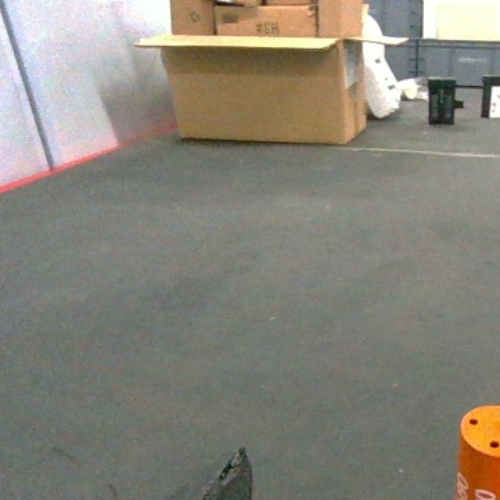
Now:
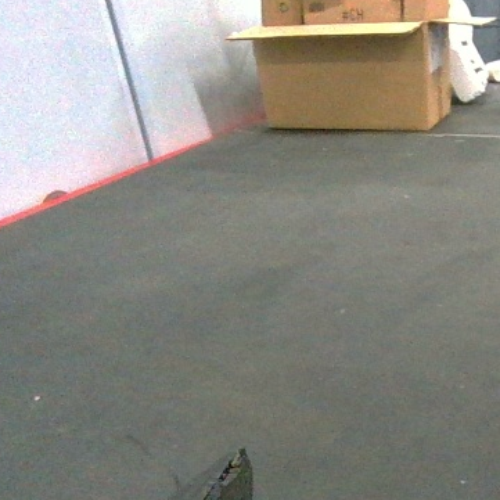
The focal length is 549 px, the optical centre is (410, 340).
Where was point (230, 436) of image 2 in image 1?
[166, 443]
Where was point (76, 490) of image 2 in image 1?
out of view
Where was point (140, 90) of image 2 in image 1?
[39, 95]
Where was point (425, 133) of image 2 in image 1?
[343, 147]
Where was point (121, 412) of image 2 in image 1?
[43, 425]
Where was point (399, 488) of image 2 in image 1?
[341, 480]
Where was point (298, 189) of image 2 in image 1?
[217, 199]
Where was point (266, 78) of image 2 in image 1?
[177, 87]
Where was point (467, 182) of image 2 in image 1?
[386, 194]
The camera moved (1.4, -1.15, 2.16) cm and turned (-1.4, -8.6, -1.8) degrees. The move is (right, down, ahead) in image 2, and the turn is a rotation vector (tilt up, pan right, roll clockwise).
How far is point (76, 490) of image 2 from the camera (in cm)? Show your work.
Match in image 1: out of view, so can't triangulate
Estimated depth ≈ 38.1 cm
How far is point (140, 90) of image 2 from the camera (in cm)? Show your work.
Match in image 1: (39, 95)
Lens distortion: too large to triangulate
Estimated depth ≈ 122.4 cm
